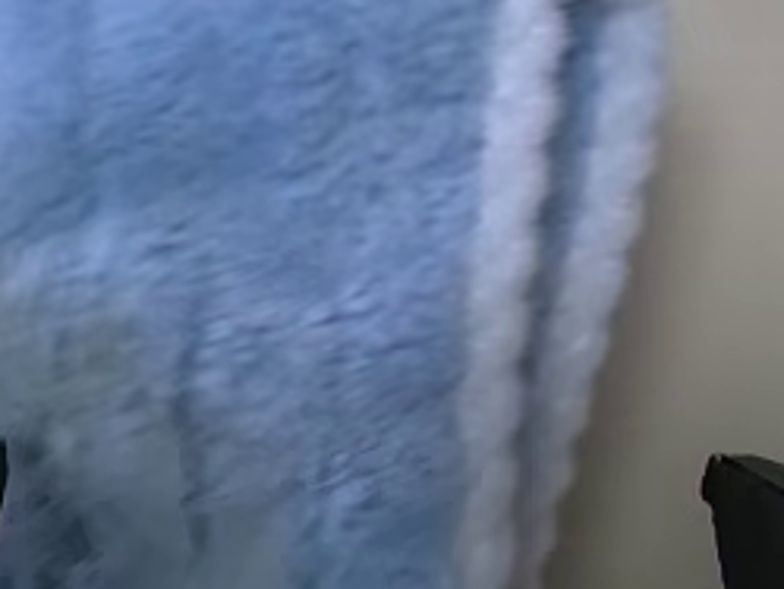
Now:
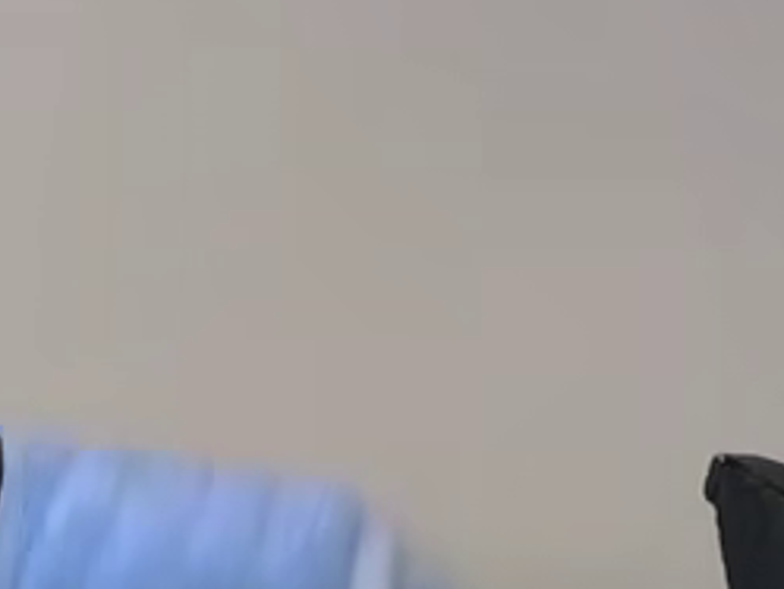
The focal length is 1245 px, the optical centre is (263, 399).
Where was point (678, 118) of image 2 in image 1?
out of view
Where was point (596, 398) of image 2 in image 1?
out of view
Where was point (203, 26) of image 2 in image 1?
out of view
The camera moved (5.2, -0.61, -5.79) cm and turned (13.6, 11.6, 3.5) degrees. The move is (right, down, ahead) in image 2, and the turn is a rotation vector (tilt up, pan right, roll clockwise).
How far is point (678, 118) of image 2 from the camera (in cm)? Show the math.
Same point in image 1: out of view, so can't triangulate
Estimated depth ≈ 31.9 cm
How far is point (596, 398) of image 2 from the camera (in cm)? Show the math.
Same point in image 1: out of view, so can't triangulate
Estimated depth ≈ 26.9 cm
